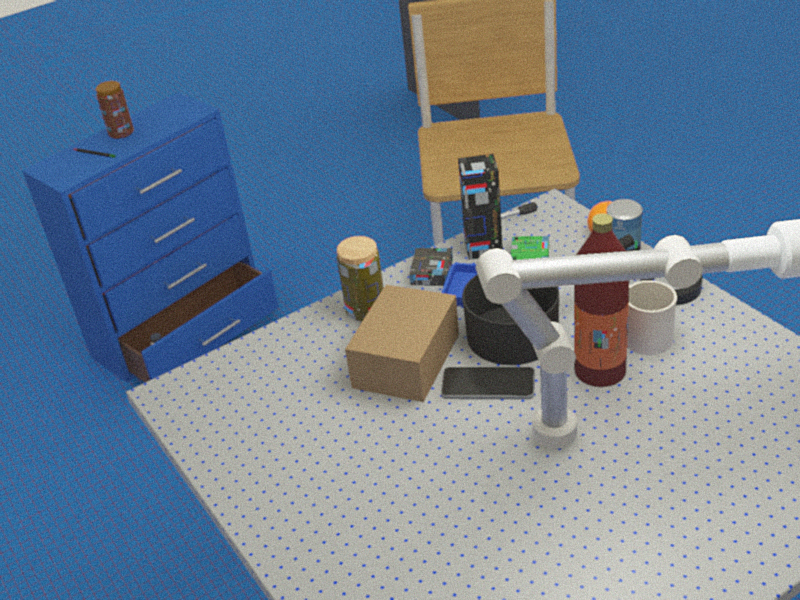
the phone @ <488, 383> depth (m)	1.82
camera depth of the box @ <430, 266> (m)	2.08
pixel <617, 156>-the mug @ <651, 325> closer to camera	mug @ <651, 325>
